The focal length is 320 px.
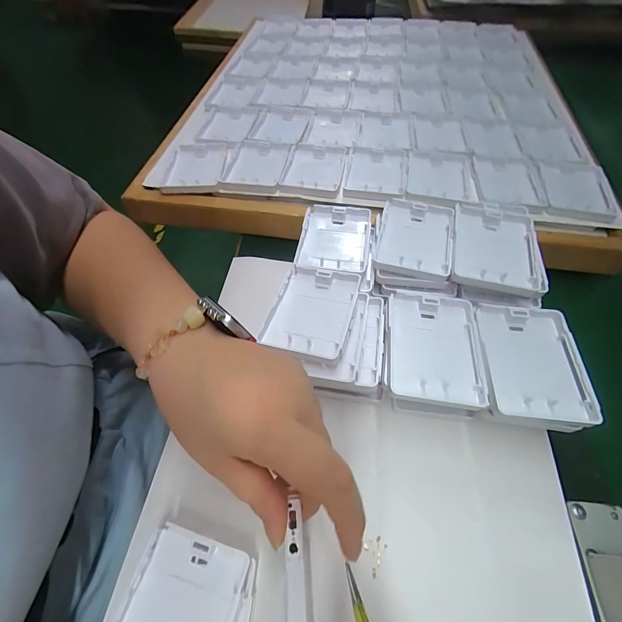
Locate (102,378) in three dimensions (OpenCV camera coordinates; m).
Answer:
(-0.193, 0.063, 0.298)

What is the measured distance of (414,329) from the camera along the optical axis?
0.255 metres

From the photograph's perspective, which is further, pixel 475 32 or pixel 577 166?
pixel 475 32

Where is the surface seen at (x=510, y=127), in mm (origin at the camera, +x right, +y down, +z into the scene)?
(270, -248, 435)

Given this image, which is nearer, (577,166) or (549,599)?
(549,599)

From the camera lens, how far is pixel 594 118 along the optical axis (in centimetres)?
70.0

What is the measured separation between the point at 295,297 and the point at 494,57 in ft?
2.030

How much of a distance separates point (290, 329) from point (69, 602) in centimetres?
24.8

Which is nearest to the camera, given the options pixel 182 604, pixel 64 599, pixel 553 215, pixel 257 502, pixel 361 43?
pixel 257 502

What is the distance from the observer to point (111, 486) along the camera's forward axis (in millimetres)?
268

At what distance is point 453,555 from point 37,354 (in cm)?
30.4

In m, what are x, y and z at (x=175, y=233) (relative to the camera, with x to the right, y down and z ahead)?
(-0.166, -0.095, 0.395)

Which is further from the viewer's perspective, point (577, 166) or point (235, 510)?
point (577, 166)

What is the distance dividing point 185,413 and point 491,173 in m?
0.418

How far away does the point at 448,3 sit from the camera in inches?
27.20

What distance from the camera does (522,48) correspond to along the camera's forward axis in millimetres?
552

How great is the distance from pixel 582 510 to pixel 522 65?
26.19 inches

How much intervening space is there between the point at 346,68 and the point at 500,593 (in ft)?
2.299

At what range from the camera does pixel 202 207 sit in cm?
36.6

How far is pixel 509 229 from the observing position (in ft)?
0.975

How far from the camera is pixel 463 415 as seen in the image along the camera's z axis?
25.6cm

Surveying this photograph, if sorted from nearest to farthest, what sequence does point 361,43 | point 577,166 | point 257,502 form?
point 257,502 → point 577,166 → point 361,43

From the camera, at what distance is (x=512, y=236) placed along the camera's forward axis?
0.293 metres
